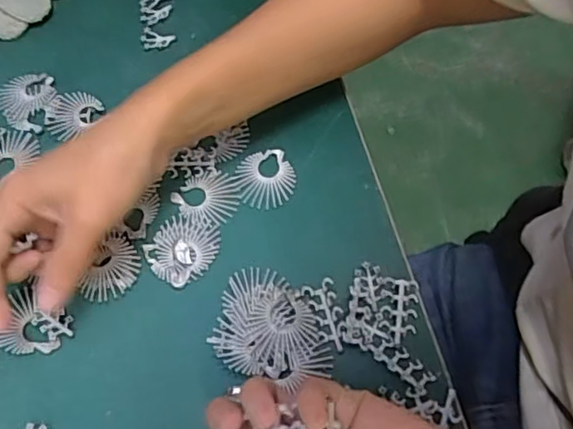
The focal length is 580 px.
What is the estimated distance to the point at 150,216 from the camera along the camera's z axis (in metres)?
0.375

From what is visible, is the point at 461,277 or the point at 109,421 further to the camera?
the point at 461,277

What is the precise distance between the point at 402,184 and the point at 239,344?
97.2 cm

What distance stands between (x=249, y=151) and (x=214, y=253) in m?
0.076

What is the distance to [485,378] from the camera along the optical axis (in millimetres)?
431

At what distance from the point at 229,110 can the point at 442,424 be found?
8.17 inches

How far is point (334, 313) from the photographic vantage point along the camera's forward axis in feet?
1.111

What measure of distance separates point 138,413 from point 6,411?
2.98 inches

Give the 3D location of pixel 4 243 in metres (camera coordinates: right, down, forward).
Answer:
(-0.146, 0.015, 0.294)

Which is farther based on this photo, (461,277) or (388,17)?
(461,277)

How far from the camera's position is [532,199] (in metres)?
0.615

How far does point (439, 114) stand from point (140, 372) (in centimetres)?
108.6

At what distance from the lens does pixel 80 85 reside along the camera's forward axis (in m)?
0.422

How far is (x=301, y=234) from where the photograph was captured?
369 millimetres

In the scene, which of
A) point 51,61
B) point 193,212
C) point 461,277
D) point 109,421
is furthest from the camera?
point 461,277

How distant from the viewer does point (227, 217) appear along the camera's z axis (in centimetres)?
37.4

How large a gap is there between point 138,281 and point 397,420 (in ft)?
0.581

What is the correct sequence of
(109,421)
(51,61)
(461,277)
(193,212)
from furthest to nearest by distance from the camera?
(461,277)
(51,61)
(193,212)
(109,421)

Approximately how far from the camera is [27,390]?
33.2 cm

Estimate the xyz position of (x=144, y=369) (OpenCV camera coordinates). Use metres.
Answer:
(-0.083, 0.090, 0.339)

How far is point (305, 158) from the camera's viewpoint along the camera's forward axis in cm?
39.3

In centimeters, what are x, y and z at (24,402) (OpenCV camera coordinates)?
(-14.9, 10.7, 32.9)
